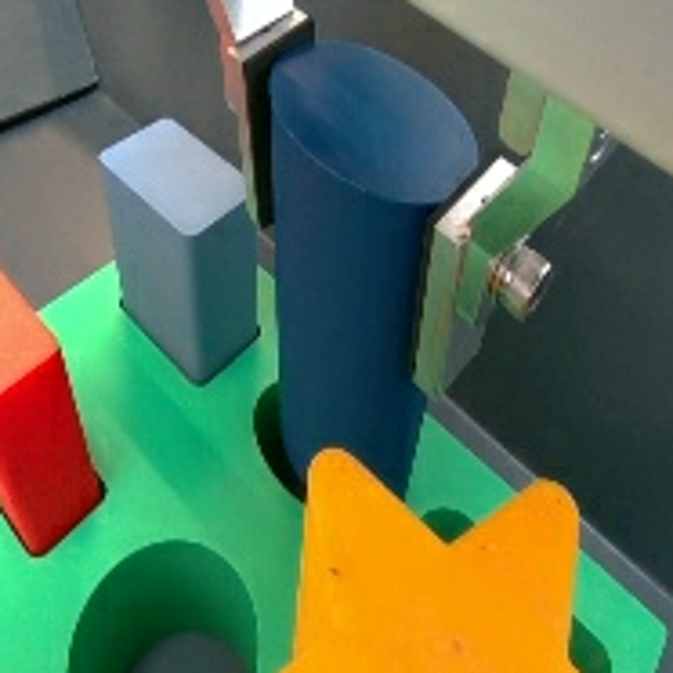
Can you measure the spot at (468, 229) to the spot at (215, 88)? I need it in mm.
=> about 274 millimeters
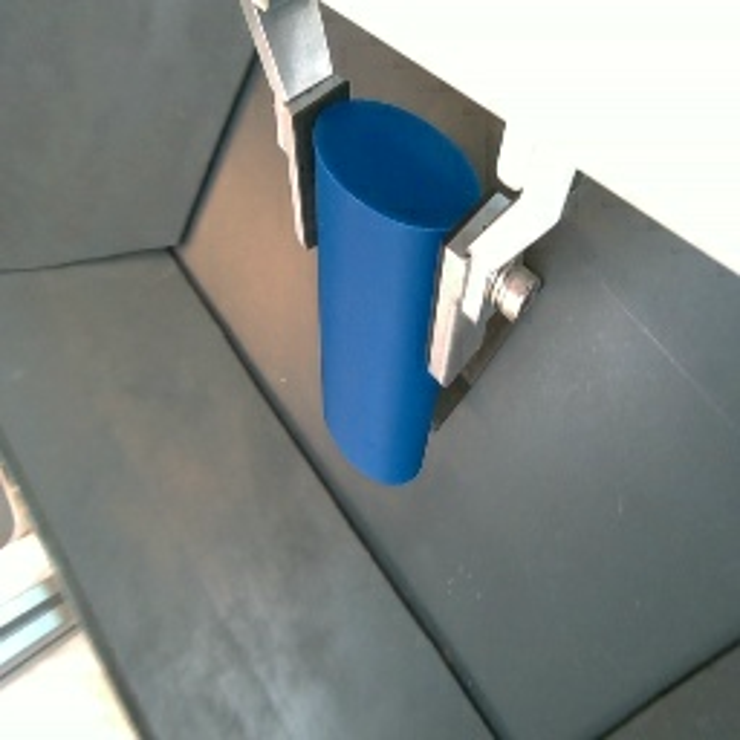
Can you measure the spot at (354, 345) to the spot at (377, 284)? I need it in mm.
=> about 21 millimeters
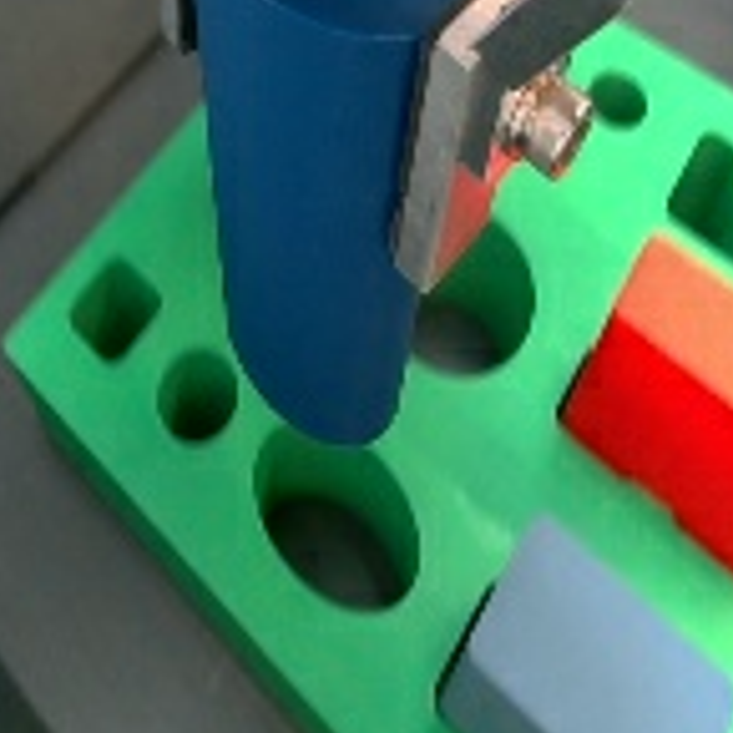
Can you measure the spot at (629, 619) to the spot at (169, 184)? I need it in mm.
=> about 187 millimeters
